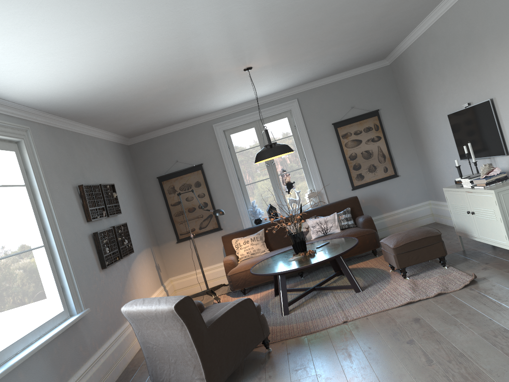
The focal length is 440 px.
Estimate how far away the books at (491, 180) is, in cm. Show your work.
Opposite edges: (474, 183), (506, 175)
Physical size: about 33.2 cm
Size in pixels = sqrt((506 - 474)^2 + (183 - 175)^2) = 33 px
Distance = focal length * physical size / size in pixels = 440 * 33.2 / 33 = 442.7 cm
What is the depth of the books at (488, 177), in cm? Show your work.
Opposite edges: (473, 182), (506, 174)
Physical size: about 33.2 cm
Size in pixels = sqrt((506 - 473)^2 + (182 - 174)^2) = 34 px
Distance = focal length * physical size / size in pixels = 440 * 33.2 / 34 = 429.6 cm
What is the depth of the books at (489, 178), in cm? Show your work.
Opposite edges: (473, 183), (506, 174)
Physical size: about 33.3 cm
Size in pixels = sqrt((506 - 473)^2 + (183 - 174)^2) = 34 px
Distance = focal length * physical size / size in pixels = 440 * 33.3 / 34 = 430.9 cm
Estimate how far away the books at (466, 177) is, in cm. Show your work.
Opposite edges: (455, 179), (479, 175)
Physical size: about 28.5 cm
Size in pixels = sqrt((479 - 455)^2 + (179 - 175)^2) = 24 px
Distance = focal length * physical size / size in pixels = 440 * 28.5 / 24 = 522.5 cm
